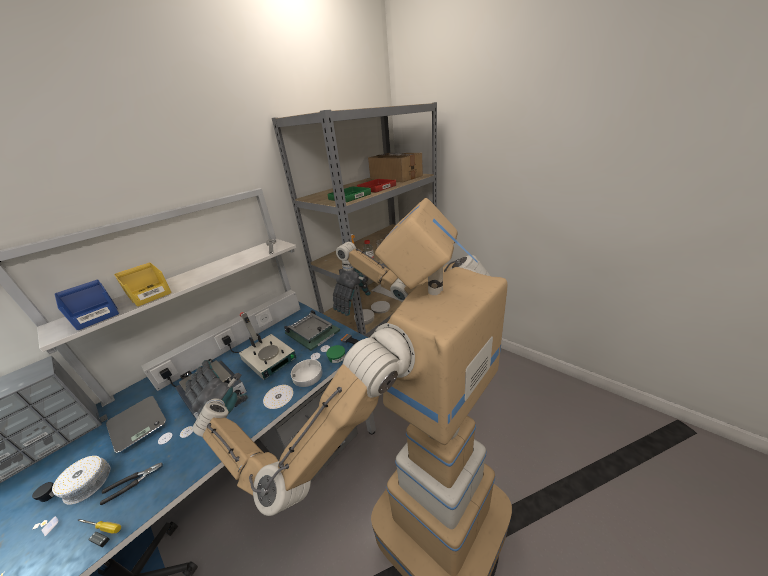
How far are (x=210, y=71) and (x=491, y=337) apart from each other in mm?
1613

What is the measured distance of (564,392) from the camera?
202.4cm

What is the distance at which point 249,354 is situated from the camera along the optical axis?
1426 millimetres

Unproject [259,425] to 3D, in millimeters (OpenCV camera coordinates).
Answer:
(-485, 536, 1143)

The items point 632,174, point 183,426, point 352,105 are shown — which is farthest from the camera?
point 352,105

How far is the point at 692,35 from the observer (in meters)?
1.164

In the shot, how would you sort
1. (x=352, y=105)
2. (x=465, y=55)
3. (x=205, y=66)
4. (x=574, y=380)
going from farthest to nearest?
(x=574, y=380) > (x=352, y=105) > (x=465, y=55) > (x=205, y=66)

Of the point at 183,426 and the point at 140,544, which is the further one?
the point at 140,544

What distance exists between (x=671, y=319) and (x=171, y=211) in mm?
2588

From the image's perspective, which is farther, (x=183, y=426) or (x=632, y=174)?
(x=632, y=174)

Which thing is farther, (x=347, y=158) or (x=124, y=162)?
(x=347, y=158)

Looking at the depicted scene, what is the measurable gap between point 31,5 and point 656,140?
2.415 meters

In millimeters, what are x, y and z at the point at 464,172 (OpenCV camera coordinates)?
(554, -795, 2018)

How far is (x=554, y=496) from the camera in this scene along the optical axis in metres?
1.496

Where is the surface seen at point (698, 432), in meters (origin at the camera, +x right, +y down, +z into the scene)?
(1.834, 0.843, 1.710)

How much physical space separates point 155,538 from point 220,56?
7.521ft

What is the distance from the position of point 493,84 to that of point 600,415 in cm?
211.6

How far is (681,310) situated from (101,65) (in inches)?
110.84

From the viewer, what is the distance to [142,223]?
4.049 ft

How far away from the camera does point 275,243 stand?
1635 mm

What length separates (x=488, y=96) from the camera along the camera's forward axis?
5.656 ft

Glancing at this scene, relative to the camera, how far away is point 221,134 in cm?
140.4

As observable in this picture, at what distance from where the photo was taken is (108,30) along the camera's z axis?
1054 millimetres
